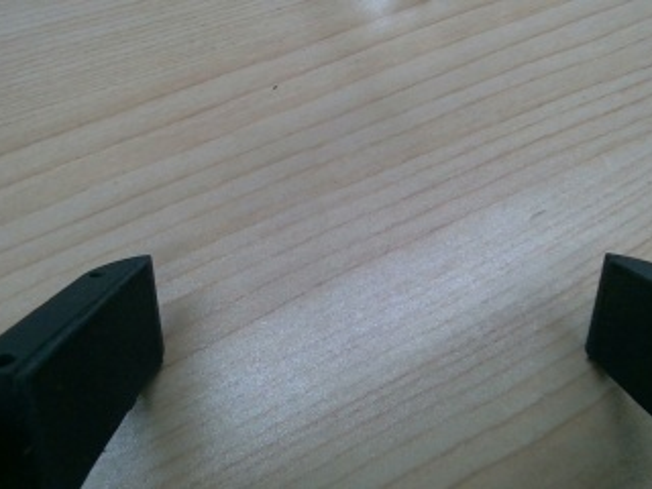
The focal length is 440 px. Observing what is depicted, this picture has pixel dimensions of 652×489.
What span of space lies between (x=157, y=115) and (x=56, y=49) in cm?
4.6

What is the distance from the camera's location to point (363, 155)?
12.5 cm

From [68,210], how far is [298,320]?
6.9cm

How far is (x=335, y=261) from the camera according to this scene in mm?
112

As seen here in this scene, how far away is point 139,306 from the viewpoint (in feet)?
0.26

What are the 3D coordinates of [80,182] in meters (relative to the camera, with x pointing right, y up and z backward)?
(-0.068, 0.017, -0.121)

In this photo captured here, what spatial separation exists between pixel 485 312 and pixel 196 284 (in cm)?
7.1

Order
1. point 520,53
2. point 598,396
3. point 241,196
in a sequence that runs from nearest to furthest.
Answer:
point 598,396
point 241,196
point 520,53

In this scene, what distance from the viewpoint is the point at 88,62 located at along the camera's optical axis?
0.14 meters

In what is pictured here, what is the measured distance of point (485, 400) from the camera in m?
0.10

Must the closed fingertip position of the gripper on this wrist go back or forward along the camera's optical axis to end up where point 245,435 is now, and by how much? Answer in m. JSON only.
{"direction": "back", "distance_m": 0.018}

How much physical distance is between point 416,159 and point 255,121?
0.05 m

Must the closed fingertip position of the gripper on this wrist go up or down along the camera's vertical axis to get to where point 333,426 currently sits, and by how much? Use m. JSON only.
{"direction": "down", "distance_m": 0.032}

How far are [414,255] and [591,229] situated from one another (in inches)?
1.89

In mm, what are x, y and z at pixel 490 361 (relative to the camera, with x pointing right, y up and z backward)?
(38, -27, -102)

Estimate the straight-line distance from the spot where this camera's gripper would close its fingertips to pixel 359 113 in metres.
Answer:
0.05

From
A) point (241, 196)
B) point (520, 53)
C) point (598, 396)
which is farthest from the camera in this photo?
point (520, 53)

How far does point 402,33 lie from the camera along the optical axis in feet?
0.48

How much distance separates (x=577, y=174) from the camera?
0.12m

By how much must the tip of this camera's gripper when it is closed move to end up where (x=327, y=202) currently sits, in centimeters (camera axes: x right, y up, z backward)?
(-0.9, 1.9, -0.5)

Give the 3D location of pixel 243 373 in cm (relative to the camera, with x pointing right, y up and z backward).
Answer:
(-1.9, -2.9, -10.0)

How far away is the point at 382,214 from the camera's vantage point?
11.7 cm

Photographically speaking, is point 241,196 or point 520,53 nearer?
point 241,196

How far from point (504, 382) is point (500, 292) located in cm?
2.1

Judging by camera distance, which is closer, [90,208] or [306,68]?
[90,208]

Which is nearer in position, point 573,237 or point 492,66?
point 573,237

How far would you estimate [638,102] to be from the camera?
13.3 centimetres
